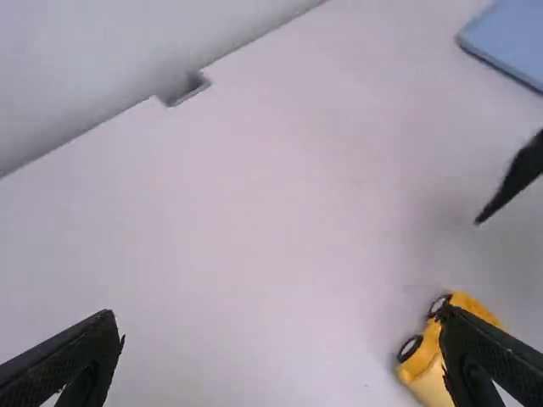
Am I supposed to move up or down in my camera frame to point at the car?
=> Down in the wrist-cam view.
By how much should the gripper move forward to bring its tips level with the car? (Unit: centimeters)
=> Around 10.1cm forward.
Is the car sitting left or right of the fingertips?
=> Looks like right.
